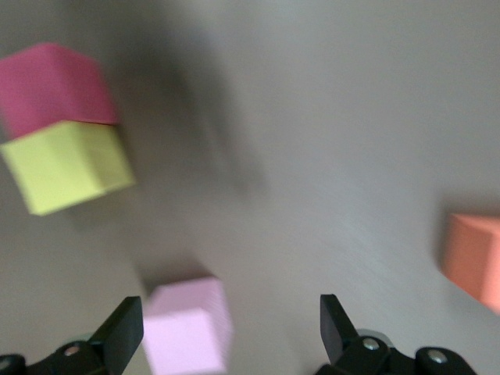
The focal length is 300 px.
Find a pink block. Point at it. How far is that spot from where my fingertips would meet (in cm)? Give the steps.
Where the fingertips would meet: at (232, 298), depth ≈ 16.4 cm
Pink block: at (51, 83), depth ≈ 22.9 cm
Forward = object depth − fingertip depth = 22.9 − 16.4 = 6.5 cm
Right of the fingertips ≈ -14.2 cm
Down from the fingertips ≈ -14.0 cm
Distance = √(forward² + right² + down²) = √(6.5² + (-14.2)² + (-14.0)²) = 21.0 cm
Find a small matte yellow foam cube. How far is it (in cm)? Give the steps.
Pixel: (68, 163)
Edges: (52, 125), (81, 202)
Span in pixels = √((81 − 52)² + (202 − 125)²) = 82 px
Real span ≈ 6.3 cm
Depth = focal length × real span ÷ span in pixels = 300 × 6.3 ÷ 82 = 23.0 cm
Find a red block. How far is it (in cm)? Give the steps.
Pixel: (471, 265)
Edges: (471, 216), (471, 295)
Span in pixels = 295 − 216 = 79 px
Real span ≈ 7.2 cm
Depth = focal length × real span ÷ span in pixels = 300 × 7.2 ÷ 79 = 27.3 cm
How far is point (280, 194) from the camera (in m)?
0.293
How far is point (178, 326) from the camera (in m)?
0.250
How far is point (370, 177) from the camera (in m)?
0.287
